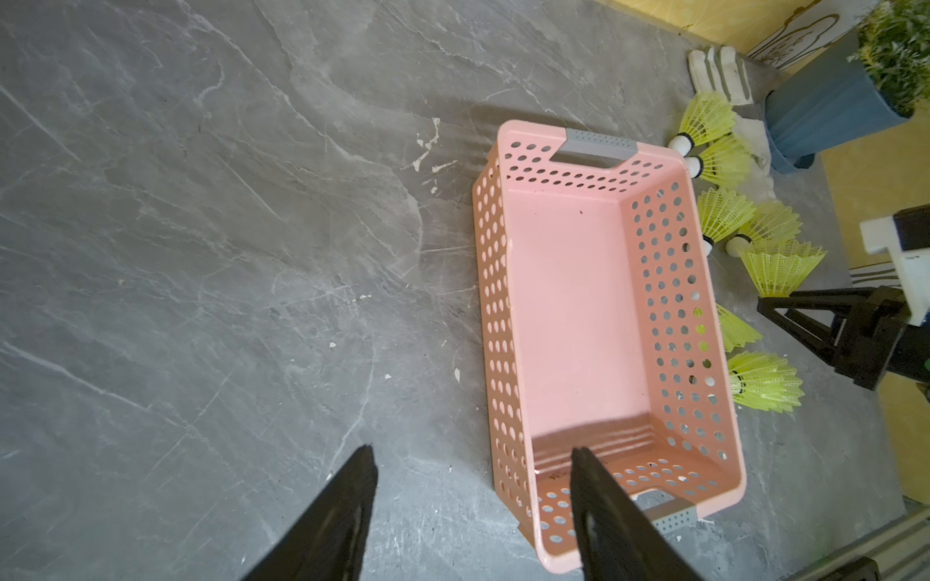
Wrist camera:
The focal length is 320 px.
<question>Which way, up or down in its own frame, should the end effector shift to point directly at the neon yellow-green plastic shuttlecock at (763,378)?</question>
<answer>down</answer>
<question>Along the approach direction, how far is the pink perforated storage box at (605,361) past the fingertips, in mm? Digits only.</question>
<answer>209</answer>
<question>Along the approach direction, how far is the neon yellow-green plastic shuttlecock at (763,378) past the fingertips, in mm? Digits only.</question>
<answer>212</answer>
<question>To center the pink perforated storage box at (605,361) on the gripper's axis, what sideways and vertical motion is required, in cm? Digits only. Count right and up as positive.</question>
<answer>[14.7, -13.9]</answer>
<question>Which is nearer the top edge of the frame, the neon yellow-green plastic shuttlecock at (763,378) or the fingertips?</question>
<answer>the neon yellow-green plastic shuttlecock at (763,378)</answer>
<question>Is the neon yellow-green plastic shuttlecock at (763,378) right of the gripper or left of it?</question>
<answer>right</answer>
